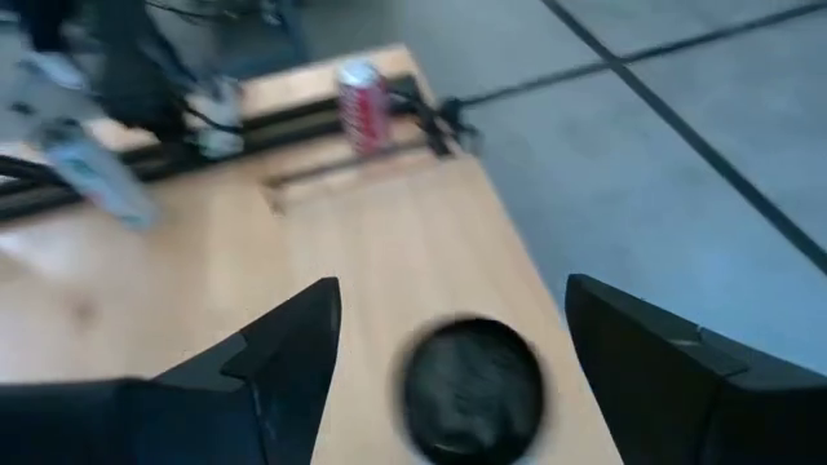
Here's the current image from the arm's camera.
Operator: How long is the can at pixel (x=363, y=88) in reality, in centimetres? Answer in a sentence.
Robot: It measures roughly 13.0 cm.
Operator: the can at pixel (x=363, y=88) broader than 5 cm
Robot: Yep
